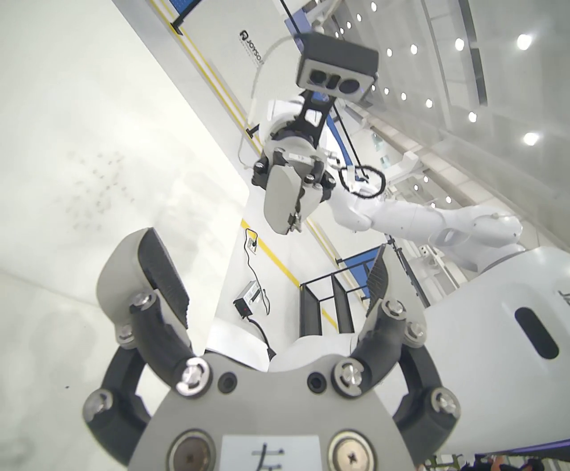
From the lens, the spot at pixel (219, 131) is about 88.1 in away.
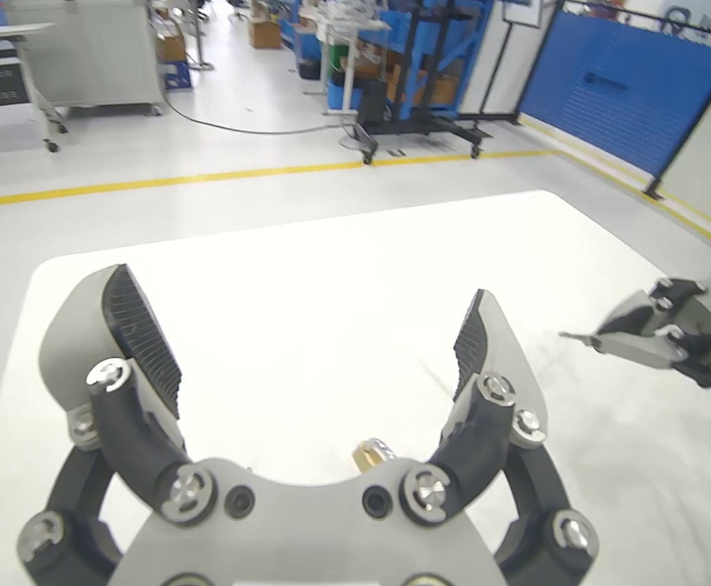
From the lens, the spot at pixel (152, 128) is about 89.6 in away.
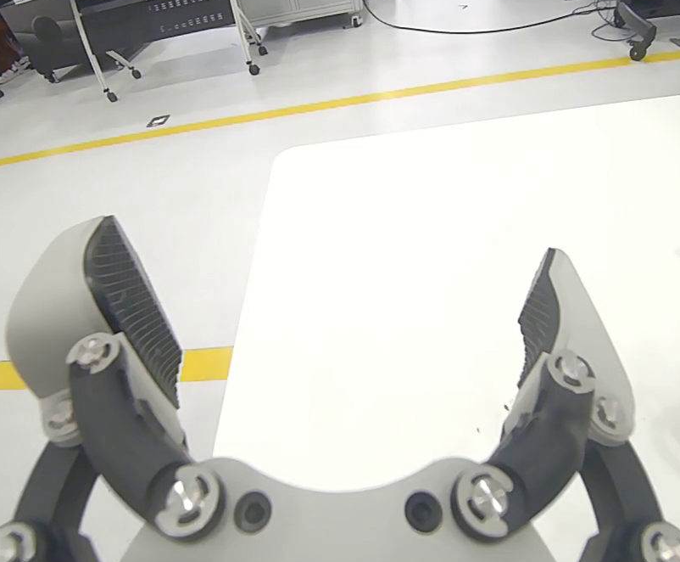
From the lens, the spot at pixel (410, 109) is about 74.4 in away.
